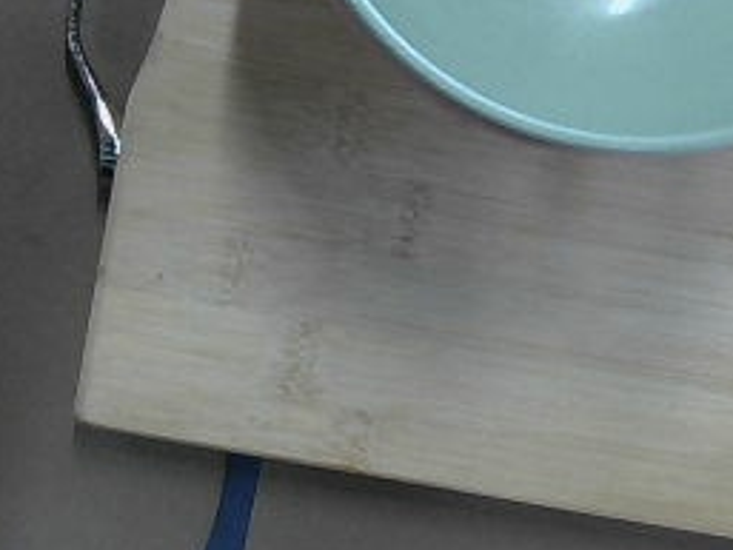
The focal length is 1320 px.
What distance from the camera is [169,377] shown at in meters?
0.311

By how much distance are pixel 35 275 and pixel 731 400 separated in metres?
0.172

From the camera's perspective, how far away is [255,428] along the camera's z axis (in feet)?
1.032

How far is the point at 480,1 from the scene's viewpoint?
28.9 cm

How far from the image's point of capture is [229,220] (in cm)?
31.0

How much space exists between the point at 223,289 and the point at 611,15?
108mm

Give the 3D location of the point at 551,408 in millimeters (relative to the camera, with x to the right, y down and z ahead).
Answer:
(44, 32, 324)

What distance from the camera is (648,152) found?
249 millimetres

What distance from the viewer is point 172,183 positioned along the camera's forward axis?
308 millimetres

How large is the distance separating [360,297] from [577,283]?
0.052m

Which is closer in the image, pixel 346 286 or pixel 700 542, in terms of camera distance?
pixel 346 286

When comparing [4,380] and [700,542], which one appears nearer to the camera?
[4,380]

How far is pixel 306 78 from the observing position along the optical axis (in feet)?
1.017

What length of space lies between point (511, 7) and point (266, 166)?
6.7cm

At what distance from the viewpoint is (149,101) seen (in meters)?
0.307

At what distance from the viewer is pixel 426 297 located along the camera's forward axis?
0.317 m

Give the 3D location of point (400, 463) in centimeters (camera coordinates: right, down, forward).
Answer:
(0.8, 4.5, 32.0)

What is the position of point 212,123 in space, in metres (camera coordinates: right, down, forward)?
(-0.036, -0.036, 0.308)

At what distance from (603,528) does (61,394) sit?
13.8 centimetres

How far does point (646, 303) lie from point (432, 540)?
3.08 inches
